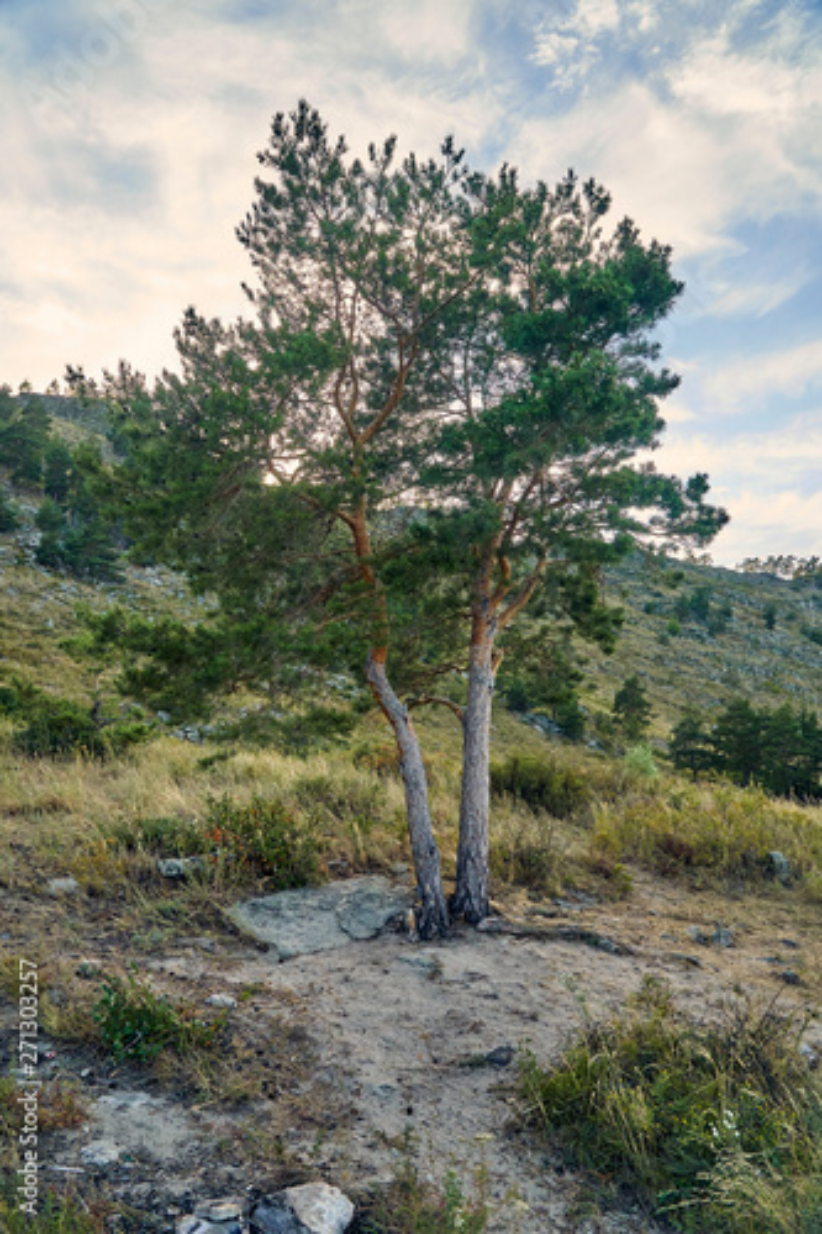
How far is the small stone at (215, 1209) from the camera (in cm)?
294.3
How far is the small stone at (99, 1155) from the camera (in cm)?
328.3
